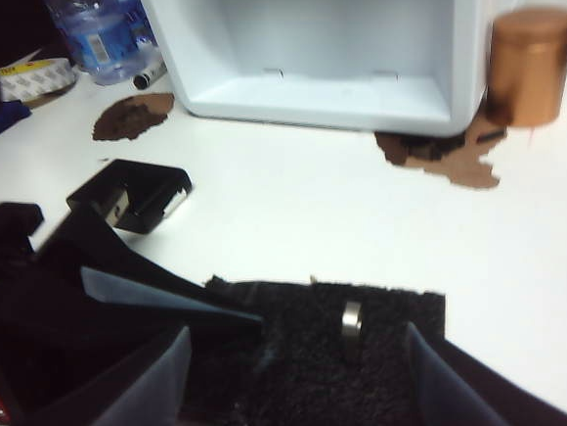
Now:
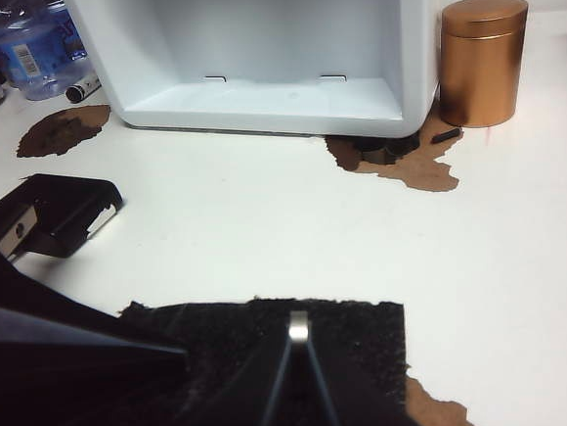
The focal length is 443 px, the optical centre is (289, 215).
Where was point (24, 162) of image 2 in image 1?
[100, 145]
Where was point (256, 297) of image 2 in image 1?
[315, 279]
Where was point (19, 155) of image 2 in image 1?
[94, 138]
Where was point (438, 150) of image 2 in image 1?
[482, 148]
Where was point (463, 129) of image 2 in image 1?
[508, 129]
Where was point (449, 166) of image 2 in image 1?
[492, 165]
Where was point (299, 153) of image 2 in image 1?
[350, 147]
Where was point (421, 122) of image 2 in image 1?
[468, 123]
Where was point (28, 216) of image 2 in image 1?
[123, 200]
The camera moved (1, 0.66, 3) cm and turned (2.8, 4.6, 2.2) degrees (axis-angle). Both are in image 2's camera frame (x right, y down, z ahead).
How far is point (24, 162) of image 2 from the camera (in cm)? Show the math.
Match in image 1: (100, 145)
Lens distortion: small
With the camera's turn undone = (100, 145) rotated by (-2.8, -4.6, -2.2) degrees = (55, 173)
Shift in x = 55 - 24 = 31 px
Pixels from centre = 55 - 289 = -234 px
Depth = (focal length * move right - pixels from centre * move ahead) / shift = (443 * 1 - (-234) * 3) / 31 = (443 - (-702)) / 31 = 1145 / 31 = 36.9 cm
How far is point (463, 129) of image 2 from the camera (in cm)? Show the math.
Match in image 1: (508, 129)
Lens distortion: small
With the camera's turn undone = (508, 129) rotated by (-2.8, -4.6, -2.2) degrees = (461, 147)
Shift in y = 147 - 129 = 18 px
Pixels from centre = 147 - 215 = -68 px
Depth = (focal length * move down - pixels from centre * move ahead) / shift = (443 * 0.66 - (-68) * 3) / 18 = (292.38 - (-204)) / 18 = 496.38 / 18 = 27.6 cm
